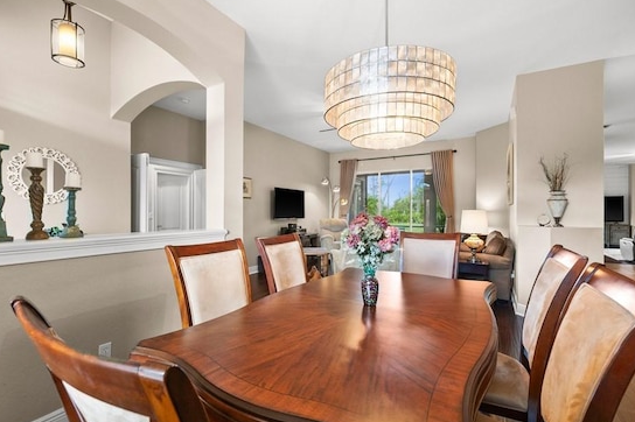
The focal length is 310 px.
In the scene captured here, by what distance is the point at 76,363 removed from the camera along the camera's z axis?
437mm

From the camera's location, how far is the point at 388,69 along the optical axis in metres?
1.75

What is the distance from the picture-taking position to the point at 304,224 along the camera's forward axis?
24.9 ft

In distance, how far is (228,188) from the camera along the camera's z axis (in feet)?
8.85

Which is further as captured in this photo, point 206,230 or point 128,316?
point 206,230

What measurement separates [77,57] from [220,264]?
2.25 metres

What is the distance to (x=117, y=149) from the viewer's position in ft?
11.7

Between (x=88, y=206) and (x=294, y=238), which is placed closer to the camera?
(x=294, y=238)

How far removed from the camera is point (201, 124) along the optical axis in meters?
5.55

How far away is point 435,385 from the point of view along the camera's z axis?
0.83m

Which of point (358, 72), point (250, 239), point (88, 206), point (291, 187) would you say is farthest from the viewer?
point (291, 187)

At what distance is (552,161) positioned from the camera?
3763 millimetres

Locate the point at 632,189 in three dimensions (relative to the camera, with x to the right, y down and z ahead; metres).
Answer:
(9.39, -0.64, 9.46)

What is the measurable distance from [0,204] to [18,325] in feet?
2.06

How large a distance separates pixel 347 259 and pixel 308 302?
9.09 ft

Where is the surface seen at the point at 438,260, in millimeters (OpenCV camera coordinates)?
(959, 397, 2488)

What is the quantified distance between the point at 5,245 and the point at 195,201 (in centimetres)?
366

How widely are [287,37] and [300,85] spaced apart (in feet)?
3.82

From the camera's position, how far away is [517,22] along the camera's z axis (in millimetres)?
2824

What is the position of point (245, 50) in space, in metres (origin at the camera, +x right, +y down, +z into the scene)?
(-0.77, -1.70, 3.28)

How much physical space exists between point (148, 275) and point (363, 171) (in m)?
6.70

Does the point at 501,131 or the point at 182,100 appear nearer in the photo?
the point at 182,100

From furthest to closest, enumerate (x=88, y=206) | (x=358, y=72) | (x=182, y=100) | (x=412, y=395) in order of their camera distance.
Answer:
(x=182, y=100) > (x=88, y=206) > (x=358, y=72) > (x=412, y=395)
